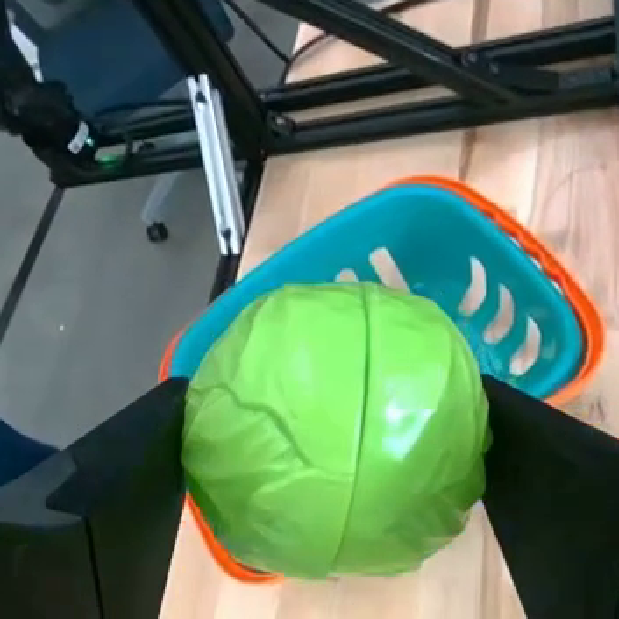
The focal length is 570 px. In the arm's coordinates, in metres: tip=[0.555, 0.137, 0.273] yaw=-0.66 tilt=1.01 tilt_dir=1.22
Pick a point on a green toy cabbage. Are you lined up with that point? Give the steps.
Green toy cabbage: pixel (335, 425)
Spot straight below the gripper: (334, 401)
Offset right in the picture ≈ 0.007 m
Offset up in the picture ≈ -0.014 m
Picture right, in the arm's axes = (cos(yaw), sin(yaw)) = (cos(-0.66), sin(-0.66)) = (0.790, -0.613)
Picture up, in the arm's axes = (-sin(yaw), cos(yaw)) = (0.613, 0.790)
Move = offset right × picture right + offset up × picture up = 0.007 × (0.790, -0.613) + (-0.014) × (0.613, 0.790) = (-0.003, -0.015) m
Target = tip + move = (0.555, 0.137) + (-0.003, -0.015) = (0.552, 0.122) m
Distance to move = √((-0.003)² + (-0.015)²) = 0.015 m
Lined up (within 0.02 m)? 0.015 < 0.02, so yes
